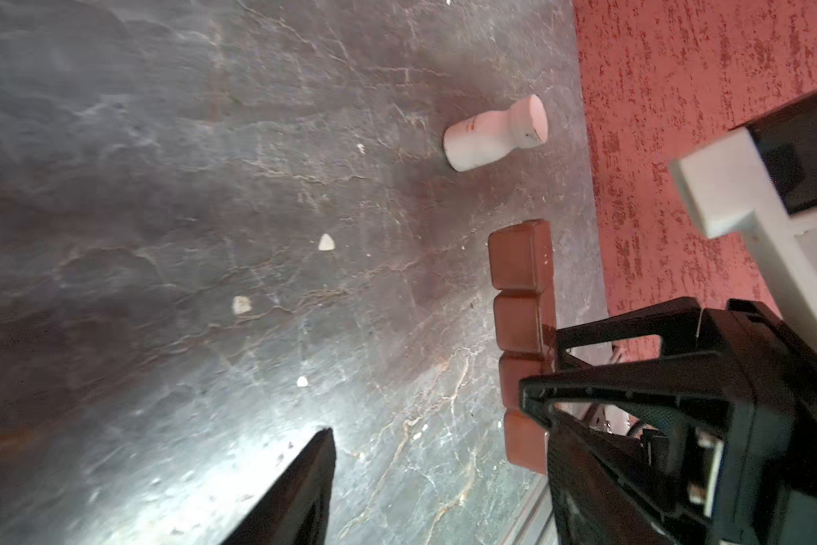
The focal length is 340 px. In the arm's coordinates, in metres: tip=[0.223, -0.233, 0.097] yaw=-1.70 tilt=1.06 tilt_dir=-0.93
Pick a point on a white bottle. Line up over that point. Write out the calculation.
White bottle: at (480, 140)
Spot straight below the gripper: (278, 405)
Offset right in the image ≈ 0.116 m
Offset up in the image ≈ 0.155 m
Image right, in the arm's axes = (cos(yaw), sin(yaw)) = (cos(-1.70), sin(-1.70)) = (-0.129, -0.992)
Image up, in the arm's axes = (-sin(yaw), cos(yaw)) = (0.992, -0.129)
Move = offset right · image right + offset up · image up = 0.116 · (-0.129, -0.992) + 0.155 · (0.992, -0.129) = (0.139, -0.135) m
New position = tip + move = (0.223, -0.233) + (0.139, -0.135) = (0.362, -0.368) m
Length of the move = √(0.139² + (-0.135)²) = 0.194 m
Lined up already (within 0.02 m)? 0.194 ≥ 0.02, so no
